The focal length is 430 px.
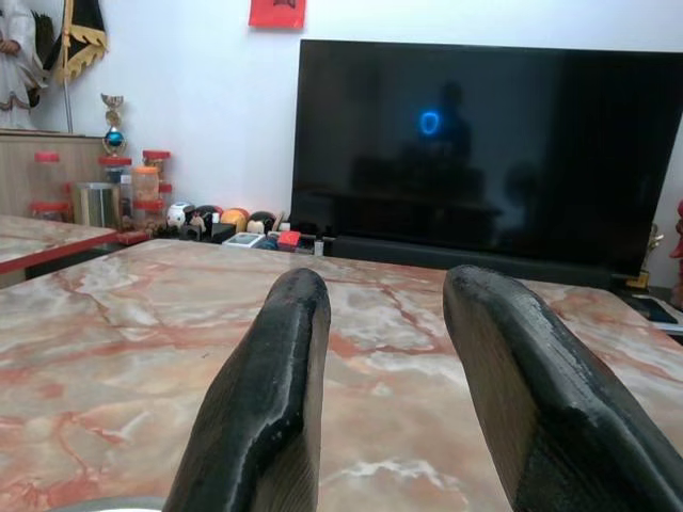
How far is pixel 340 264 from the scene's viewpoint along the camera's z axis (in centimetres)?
82.7

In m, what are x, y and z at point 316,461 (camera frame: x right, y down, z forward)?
(-0.004, 0.035, 0.071)

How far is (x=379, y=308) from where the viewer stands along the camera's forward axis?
0.592m

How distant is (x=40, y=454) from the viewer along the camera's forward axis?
29.2 cm

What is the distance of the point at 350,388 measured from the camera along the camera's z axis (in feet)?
1.298

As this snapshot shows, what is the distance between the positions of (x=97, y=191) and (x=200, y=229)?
1.143 ft

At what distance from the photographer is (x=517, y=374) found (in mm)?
64

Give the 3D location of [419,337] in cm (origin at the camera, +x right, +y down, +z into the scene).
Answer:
(9.6, 10.3, 50.9)

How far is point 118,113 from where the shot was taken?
168.3 cm

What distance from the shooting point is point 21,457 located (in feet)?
0.949

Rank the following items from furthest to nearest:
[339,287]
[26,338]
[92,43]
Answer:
1. [92,43]
2. [339,287]
3. [26,338]

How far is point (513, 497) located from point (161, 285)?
2.066ft

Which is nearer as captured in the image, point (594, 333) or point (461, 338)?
point (461, 338)

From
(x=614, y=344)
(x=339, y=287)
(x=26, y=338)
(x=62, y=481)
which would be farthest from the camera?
(x=339, y=287)

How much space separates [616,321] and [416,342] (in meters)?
0.337

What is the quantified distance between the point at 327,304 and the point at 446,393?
344mm

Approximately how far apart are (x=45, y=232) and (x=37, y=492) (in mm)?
803

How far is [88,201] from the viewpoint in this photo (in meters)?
1.411

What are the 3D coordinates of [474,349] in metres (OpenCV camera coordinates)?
(0.027, 0.020, 0.086)

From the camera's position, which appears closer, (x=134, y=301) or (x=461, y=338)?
(x=461, y=338)

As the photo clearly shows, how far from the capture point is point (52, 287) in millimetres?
598
